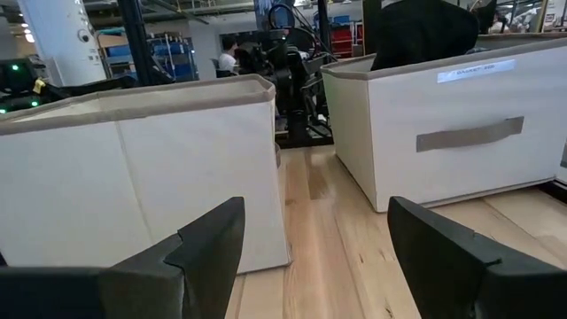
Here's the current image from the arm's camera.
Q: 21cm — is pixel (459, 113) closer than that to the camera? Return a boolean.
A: False
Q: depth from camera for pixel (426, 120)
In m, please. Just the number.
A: 0.391
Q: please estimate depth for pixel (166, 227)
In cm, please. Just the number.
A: 30.9
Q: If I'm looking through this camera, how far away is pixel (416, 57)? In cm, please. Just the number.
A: 46.1
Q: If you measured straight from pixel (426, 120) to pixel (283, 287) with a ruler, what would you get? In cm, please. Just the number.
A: 28.5
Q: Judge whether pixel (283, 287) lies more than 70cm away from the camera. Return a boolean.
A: False
